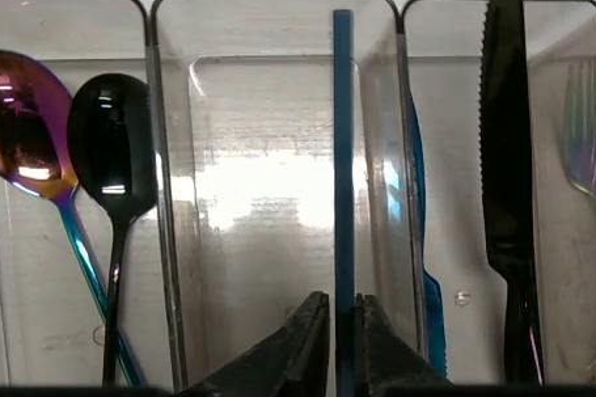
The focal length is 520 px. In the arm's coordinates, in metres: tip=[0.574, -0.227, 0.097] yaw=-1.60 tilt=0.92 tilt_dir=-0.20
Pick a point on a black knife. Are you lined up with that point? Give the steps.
Black knife: pixel (503, 104)
Going straight down, the gripper lands at: (311, 289)
Error right in the image ~ 0.064 m
Error up in the image ~ 0.069 m
Image right, in the arm's axes = (cos(yaw), sin(yaw)) = (cos(-1.60), sin(-1.60)) = (-0.029, -1.000)
Image up, in the arm's axes = (-sin(yaw), cos(yaw)) = (1.000, -0.029)
Move = error right * image right + error up * image up = 0.064 * (-0.029, -1.000) + 0.069 * (1.000, -0.029) = (0.067, -0.066) m
New position = tip + move = (0.574, -0.227) + (0.067, -0.066) = (0.641, -0.293) m
Length of the move = sqrt(0.067**2 + (-0.066)**2) = 0.094 m
Lined up (within 0.02 m)? 0.094 >= 0.02, so no
